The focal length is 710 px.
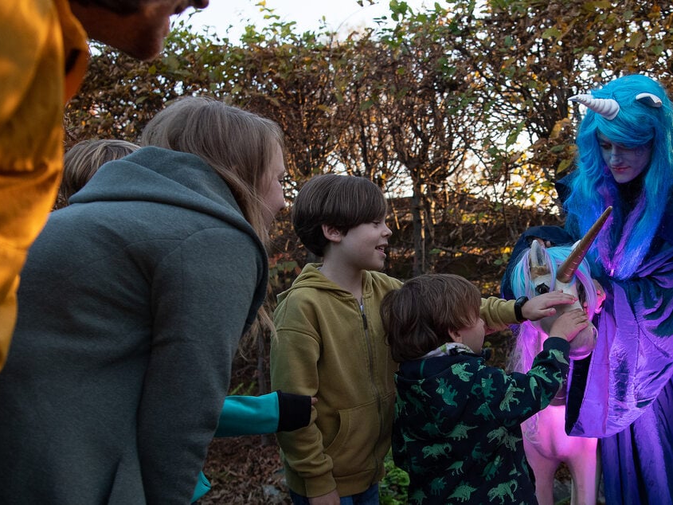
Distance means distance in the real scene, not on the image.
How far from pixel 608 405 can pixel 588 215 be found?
718 millimetres

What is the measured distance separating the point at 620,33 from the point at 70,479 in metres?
3.70

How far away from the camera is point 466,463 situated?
2184 millimetres

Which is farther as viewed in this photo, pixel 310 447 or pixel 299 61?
pixel 299 61

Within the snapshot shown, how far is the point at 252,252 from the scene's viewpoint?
140 cm

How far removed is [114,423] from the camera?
4.15ft

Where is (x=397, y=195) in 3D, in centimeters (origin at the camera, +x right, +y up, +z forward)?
(45, 42, 520)

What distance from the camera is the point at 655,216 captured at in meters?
2.51

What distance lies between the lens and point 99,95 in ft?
16.3

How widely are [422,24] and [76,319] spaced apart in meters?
3.87

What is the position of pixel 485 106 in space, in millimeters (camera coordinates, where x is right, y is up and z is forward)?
(919, 902, 4359)

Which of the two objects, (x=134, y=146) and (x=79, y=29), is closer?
(x=79, y=29)

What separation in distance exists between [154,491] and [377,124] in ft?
12.9

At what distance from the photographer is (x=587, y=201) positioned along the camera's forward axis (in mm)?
2736

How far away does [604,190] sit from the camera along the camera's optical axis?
2.71 m

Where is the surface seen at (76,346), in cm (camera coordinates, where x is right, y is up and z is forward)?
(-46, -16, 123)

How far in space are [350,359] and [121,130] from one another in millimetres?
3209

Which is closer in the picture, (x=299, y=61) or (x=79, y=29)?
(x=79, y=29)

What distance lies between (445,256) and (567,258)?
2.82m

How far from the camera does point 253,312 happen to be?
1497 mm

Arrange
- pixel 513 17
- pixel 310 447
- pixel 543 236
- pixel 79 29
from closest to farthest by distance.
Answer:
pixel 79 29 < pixel 310 447 < pixel 543 236 < pixel 513 17

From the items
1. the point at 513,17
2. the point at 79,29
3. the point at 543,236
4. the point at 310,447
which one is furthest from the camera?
the point at 513,17

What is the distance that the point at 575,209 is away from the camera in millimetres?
2799
